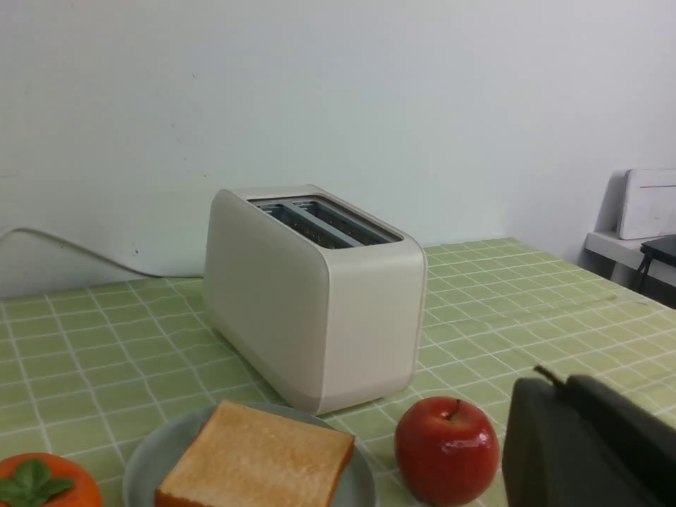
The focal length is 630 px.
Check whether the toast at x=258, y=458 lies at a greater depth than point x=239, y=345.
No
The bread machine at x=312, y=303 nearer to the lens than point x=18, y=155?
Yes
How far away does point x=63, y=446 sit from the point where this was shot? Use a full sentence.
Judging by eye, point x=63, y=446 is 49.6cm from the camera.
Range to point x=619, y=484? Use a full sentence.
The distance from the camera to point x=619, y=484 is 8.6cm.
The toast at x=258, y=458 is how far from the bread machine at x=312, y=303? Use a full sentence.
A straight line from the bread machine at x=312, y=303 to the toast at x=258, y=458 would be 12.9cm long.
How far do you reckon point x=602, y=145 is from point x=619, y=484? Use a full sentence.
In the real scene, point x=602, y=145 and point x=619, y=484 are separated by 129.9cm, point to point.
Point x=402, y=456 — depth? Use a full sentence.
Measured from the camera, point x=402, y=456 is 49.8cm away.
